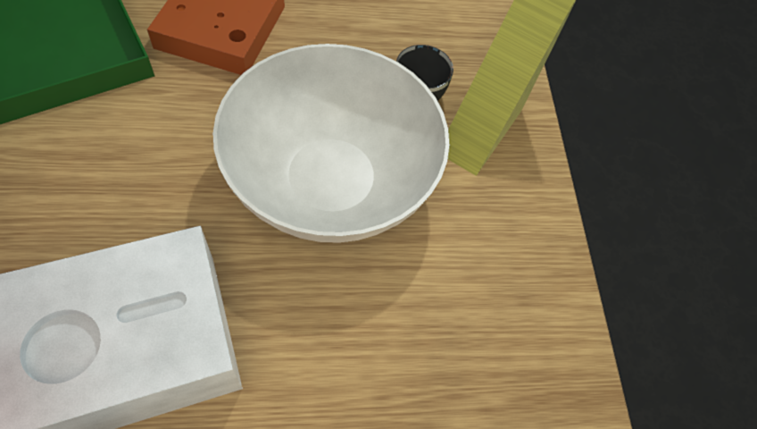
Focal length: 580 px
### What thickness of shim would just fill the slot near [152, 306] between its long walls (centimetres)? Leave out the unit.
1.3

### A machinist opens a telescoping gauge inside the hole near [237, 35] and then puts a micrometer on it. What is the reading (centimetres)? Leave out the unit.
1.7

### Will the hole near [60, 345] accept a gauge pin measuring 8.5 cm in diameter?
No

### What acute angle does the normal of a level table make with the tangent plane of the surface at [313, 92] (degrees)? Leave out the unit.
38

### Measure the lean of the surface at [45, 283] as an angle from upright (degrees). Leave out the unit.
90

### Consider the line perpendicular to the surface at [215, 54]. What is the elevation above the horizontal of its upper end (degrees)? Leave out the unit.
1

